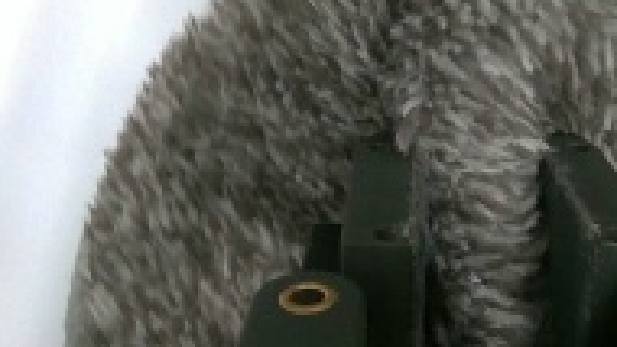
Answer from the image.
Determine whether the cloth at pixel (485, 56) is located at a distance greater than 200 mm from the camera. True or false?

false

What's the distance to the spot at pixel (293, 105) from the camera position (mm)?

About 114 mm from the camera.

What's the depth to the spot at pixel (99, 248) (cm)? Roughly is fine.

I'd say 12 cm.

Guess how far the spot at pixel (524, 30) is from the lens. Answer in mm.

Looks like 96 mm.

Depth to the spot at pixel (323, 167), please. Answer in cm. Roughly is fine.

About 11 cm.

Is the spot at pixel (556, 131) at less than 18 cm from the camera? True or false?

true

